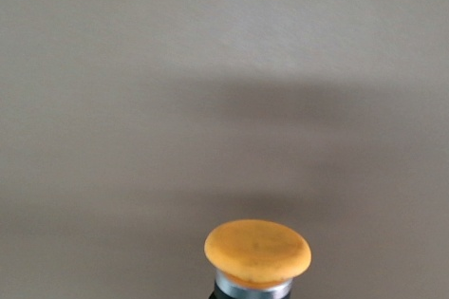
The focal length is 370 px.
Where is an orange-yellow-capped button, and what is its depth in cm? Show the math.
Location: (259, 252)
Edges: (205, 243), (308, 263)
Size in pixels = sqrt((308 - 205)**2 + (263 - 243)**2) = 105 px
True size ~ 3.9 cm
Distance = focal length * true size / size in pixels = 370 * 3.9 / 105 = 13.7 cm
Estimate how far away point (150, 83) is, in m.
0.32
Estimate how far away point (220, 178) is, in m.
0.35
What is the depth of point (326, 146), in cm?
33.6
